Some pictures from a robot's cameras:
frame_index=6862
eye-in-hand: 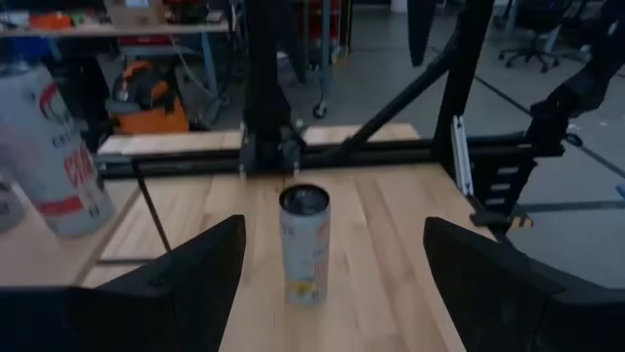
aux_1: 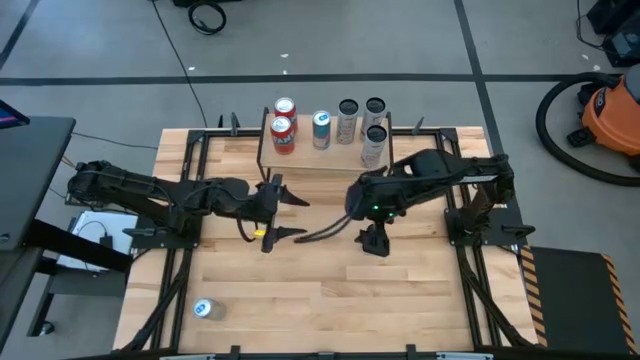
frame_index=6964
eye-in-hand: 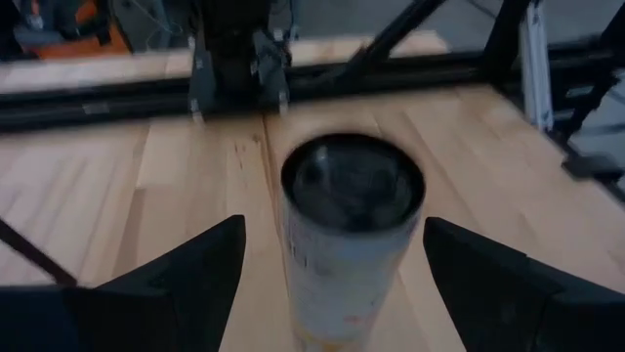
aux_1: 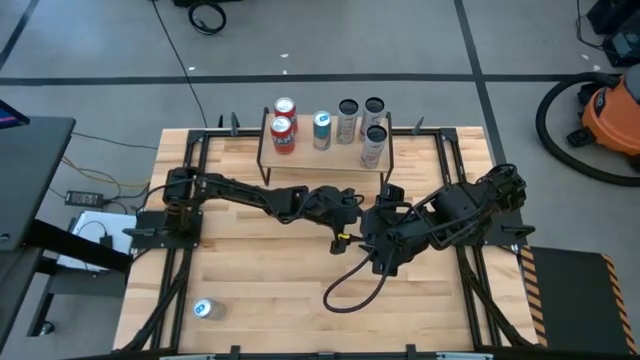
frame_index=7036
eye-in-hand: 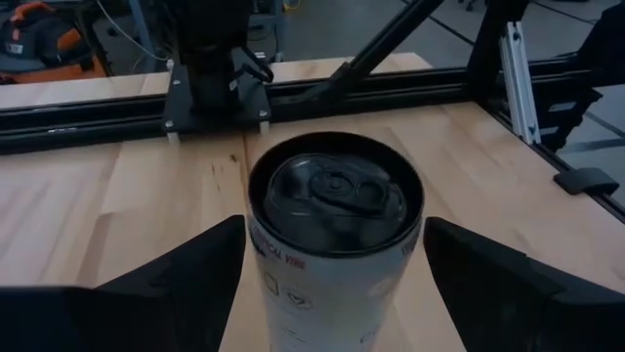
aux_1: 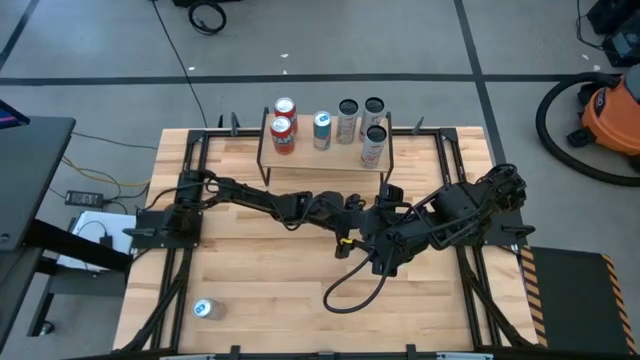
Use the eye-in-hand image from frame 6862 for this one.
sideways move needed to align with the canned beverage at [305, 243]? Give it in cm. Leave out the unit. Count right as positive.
-2.1

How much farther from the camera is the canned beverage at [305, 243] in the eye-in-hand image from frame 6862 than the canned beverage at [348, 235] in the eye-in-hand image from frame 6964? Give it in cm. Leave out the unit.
23.2

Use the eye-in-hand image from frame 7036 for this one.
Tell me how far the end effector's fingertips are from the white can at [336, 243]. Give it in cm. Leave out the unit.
2.7

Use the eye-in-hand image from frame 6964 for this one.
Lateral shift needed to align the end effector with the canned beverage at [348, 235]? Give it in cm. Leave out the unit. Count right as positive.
0.1

